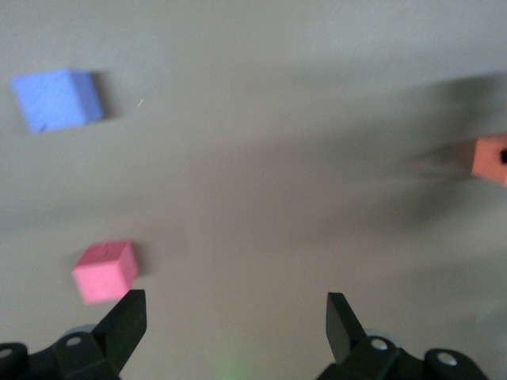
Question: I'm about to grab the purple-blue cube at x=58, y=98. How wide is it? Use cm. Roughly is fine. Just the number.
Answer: 6

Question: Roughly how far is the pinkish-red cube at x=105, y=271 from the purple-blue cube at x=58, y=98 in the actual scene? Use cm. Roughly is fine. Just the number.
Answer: 23

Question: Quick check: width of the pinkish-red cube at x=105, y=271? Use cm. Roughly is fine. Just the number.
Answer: 9

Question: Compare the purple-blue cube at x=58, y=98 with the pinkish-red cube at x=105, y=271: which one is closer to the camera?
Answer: purple-blue cube

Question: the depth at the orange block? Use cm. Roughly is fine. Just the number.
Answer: 46

